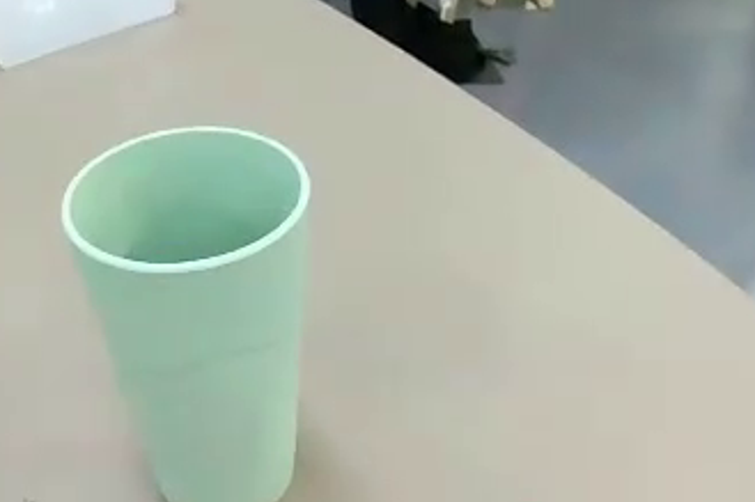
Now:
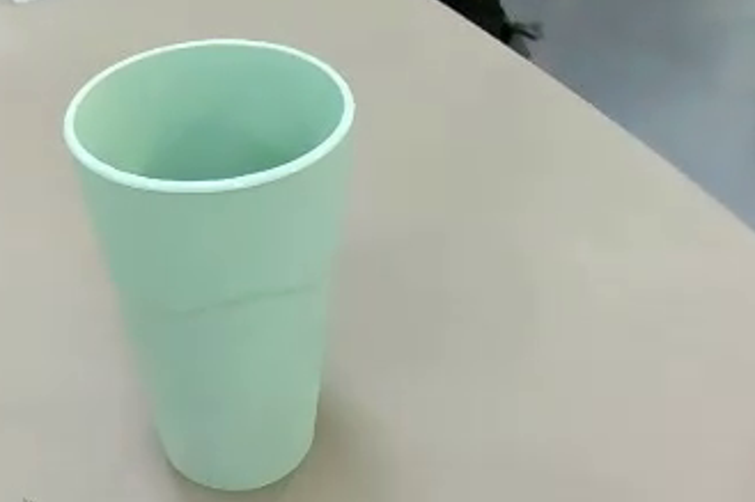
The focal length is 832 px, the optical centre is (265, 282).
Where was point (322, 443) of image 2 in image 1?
[301, 476]
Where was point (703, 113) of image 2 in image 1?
[677, 128]
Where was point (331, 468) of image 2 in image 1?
[310, 498]
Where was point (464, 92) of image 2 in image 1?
[426, 139]
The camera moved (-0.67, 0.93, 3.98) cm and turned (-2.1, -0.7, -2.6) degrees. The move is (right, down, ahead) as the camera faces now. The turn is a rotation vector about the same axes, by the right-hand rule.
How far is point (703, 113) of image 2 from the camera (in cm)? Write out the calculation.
Match in image 1: (677, 128)
Lens distortion: too large to triangulate
Estimated depth ~ 213.3 cm
